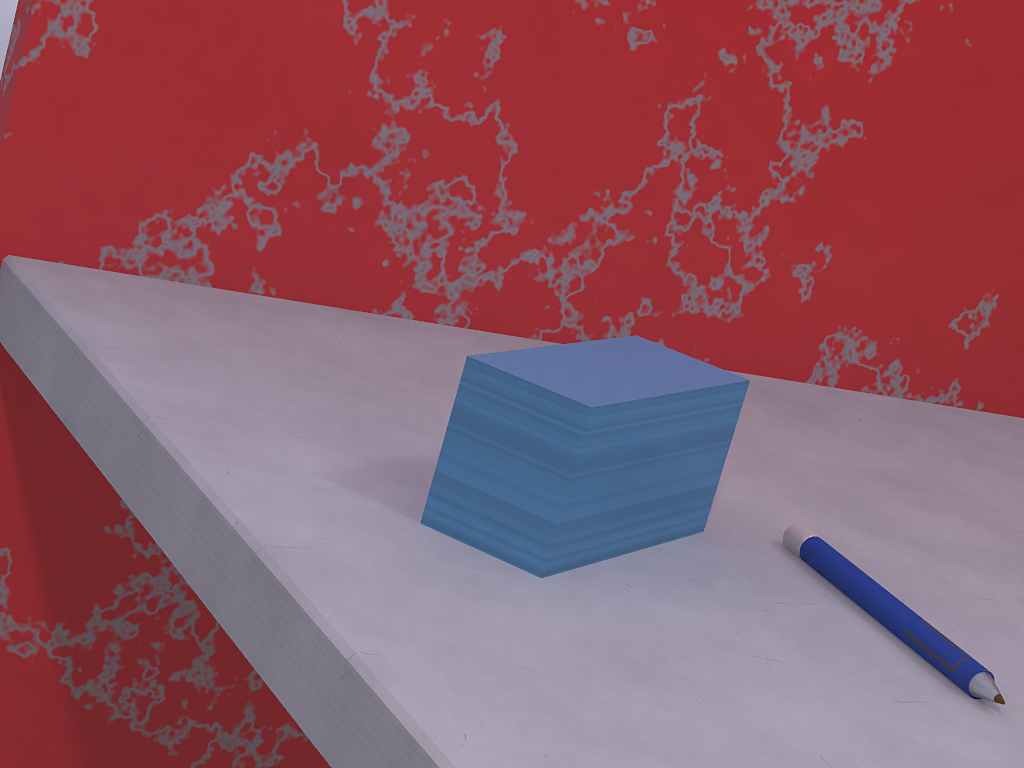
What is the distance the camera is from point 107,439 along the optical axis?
2.610 feet

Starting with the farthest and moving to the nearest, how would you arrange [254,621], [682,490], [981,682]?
[682,490] > [981,682] > [254,621]

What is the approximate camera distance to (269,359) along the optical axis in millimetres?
878

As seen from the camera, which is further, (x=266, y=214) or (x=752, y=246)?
(x=752, y=246)

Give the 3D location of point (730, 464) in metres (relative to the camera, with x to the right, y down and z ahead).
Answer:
(0.081, 0.030, 0.915)

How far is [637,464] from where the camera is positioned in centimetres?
75.1

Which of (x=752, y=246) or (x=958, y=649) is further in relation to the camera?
(x=752, y=246)

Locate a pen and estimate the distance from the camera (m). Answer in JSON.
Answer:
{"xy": [893, 614], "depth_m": 0.760}

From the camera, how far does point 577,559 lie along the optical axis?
738 millimetres

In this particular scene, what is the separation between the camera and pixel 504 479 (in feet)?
2.379

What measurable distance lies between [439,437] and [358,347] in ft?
0.336

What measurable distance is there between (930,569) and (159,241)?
316 millimetres

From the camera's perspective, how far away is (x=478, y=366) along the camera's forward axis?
72.7 cm

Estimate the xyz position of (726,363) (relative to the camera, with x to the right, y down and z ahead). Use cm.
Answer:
(9.3, -0.9, 107.4)

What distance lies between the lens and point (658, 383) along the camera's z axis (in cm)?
76.3

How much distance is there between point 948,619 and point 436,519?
0.579 feet

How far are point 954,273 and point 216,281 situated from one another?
34.6 centimetres

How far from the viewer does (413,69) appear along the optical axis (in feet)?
3.168
